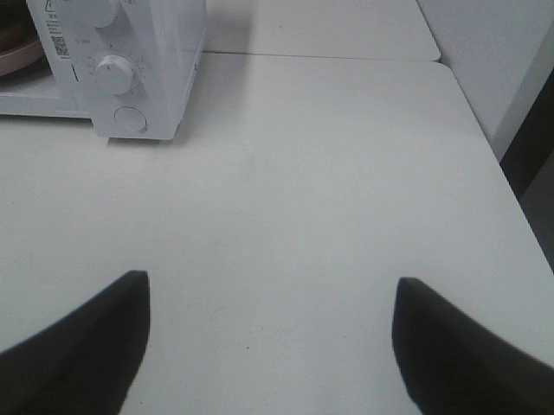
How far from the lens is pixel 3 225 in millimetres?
452

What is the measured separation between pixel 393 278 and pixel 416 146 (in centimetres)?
20.7

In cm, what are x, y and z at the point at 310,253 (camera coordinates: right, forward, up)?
(3.4, 44.0, -6.4)

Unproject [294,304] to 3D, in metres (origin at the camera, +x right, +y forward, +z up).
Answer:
(0.016, 0.401, -0.105)

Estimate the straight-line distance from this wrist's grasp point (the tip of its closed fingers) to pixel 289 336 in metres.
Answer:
0.276

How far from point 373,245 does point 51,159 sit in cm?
38.5

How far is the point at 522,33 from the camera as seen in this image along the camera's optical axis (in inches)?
19.81

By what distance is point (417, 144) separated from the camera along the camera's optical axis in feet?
1.835

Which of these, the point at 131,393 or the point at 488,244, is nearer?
the point at 131,393

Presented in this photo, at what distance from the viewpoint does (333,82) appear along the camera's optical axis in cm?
64.5

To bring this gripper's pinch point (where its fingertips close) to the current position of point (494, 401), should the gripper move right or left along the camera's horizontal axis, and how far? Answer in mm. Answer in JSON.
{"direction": "right", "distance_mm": 37}

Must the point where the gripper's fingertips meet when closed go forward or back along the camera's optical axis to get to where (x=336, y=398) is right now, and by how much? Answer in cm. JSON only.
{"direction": "forward", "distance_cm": 22.6}

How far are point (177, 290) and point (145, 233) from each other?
0.078m

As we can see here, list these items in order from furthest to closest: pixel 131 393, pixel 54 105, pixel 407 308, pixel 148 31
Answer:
1. pixel 54 105
2. pixel 148 31
3. pixel 131 393
4. pixel 407 308

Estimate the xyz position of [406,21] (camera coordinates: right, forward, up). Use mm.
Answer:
(230, 776, 302)

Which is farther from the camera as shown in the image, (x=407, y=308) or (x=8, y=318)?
(x=8, y=318)

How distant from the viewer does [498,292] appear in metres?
0.417

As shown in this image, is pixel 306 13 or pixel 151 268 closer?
pixel 151 268

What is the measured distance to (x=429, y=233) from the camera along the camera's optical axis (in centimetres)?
46.3

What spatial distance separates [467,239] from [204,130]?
0.337 meters

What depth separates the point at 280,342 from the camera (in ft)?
1.231

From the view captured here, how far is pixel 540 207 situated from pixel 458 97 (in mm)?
593

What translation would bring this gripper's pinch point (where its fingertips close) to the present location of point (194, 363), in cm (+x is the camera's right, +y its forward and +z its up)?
(-6.9, 24.1, -11.2)

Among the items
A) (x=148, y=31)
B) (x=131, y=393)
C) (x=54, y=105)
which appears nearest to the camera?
(x=131, y=393)

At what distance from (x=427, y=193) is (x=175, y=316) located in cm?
30.8

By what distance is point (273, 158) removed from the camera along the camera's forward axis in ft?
1.745

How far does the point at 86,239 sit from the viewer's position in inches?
17.42
